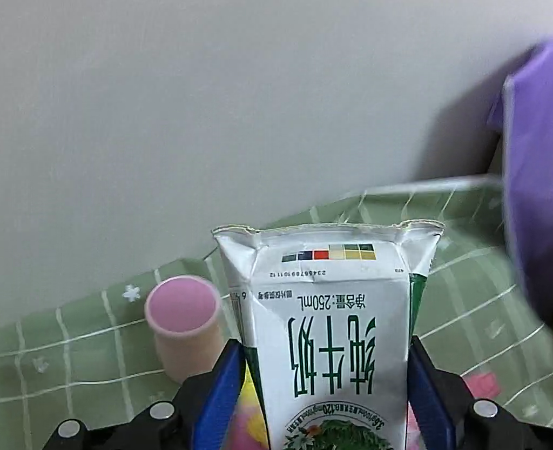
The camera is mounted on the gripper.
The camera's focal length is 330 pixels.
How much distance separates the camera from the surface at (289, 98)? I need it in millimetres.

Approximately 223 millimetres.

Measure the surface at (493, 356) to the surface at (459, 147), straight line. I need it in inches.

roughly 8.7 inches

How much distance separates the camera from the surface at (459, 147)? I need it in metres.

The depth is 0.319 metres.

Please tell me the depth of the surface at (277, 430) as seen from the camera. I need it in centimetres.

Roughly 9.3 centimetres.

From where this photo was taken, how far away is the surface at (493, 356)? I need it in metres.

Somewhere near 0.231 metres.

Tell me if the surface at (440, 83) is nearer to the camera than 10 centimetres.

no

